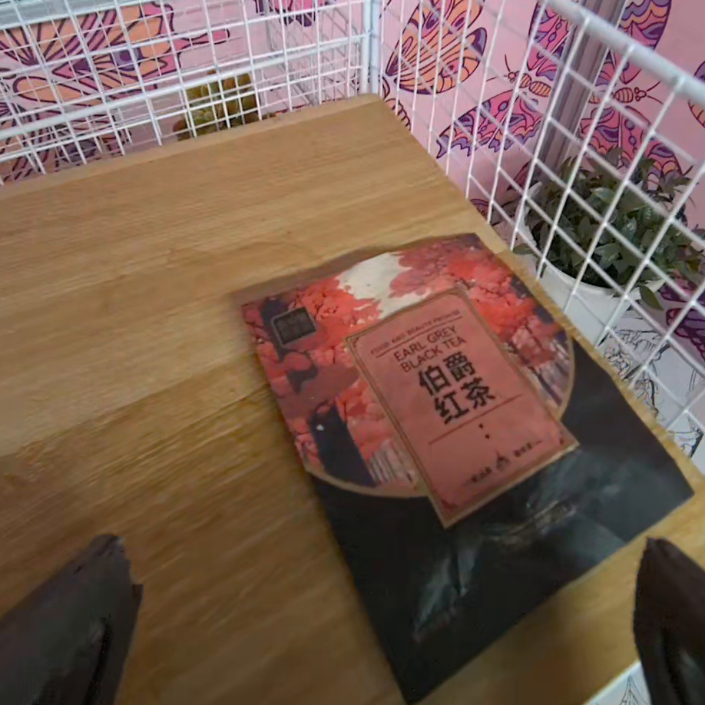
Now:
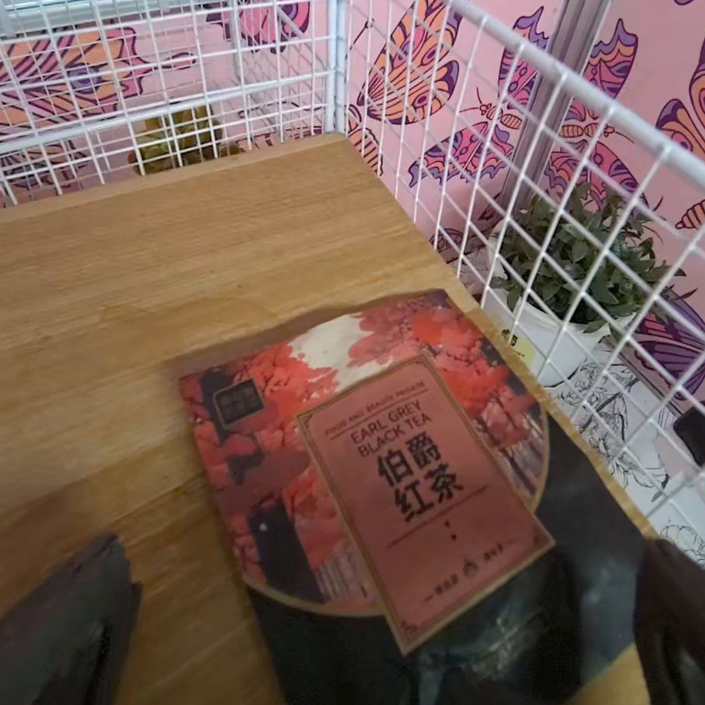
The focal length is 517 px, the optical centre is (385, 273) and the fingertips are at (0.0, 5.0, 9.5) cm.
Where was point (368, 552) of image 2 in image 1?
[412, 447]
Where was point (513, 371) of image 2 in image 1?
[541, 303]
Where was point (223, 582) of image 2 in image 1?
[287, 472]
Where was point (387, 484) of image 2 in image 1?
[427, 394]
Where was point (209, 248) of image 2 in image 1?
[259, 199]
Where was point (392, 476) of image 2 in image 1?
[431, 387]
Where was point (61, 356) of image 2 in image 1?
[136, 291]
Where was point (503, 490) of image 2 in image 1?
[531, 400]
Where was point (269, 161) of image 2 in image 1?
[310, 121]
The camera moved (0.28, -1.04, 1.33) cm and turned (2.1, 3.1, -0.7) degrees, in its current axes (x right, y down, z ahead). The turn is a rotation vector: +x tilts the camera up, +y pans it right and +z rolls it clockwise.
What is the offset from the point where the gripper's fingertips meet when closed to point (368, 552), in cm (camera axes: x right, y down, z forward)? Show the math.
Match in image 1: (412, 447)
Lens distortion: small
With the camera's turn undone = (412, 447) rotated by (-2.1, -3.1, 0.7) degrees = (382, 468)
Shift in y = 468 - 552 = -84 px
Pixels from centre = 468 - 273 = 195 px
Depth = (focal length × move down - pixels from centre × move ahead) / shift = (517 × (-1.04) - 195 × 1.33) / (-84) = (-537.68 - 259.35) / (-84) = -797.03 / (-84) = 9.5 cm
Right of the camera ≈ -0.3 cm
Down from the camera ≈ 4.8 cm
Offset = (right, down, depth) - fingertips = (-0.3, 4.8, 9.5) - (0.0, 5.0, 9.5) = (-0.3, -0.2, 0.0) cm
Between the fingers? yes
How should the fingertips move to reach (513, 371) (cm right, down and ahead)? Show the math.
Match in image 1: (541, 303)
Lens distortion: small, but non-square pixels can throw off triangulation
Estimated depth ≈ 13.8 cm
Right of the camera = (x - centre x) × depth / focal length = (513 - 385) × 13.8 / 517 = 3.4 cm
Down from the camera = (y - centre y) × depth / focal length = (371 - 273) × 13.8 / 517 = 2.6 cm
Offset = (right, down, depth) - fingertips = (3.4, 2.6, 13.8) - (0.0, 5.0, 9.5) = (3.4, -2.4, 4.3) cm
Between the fingers? no
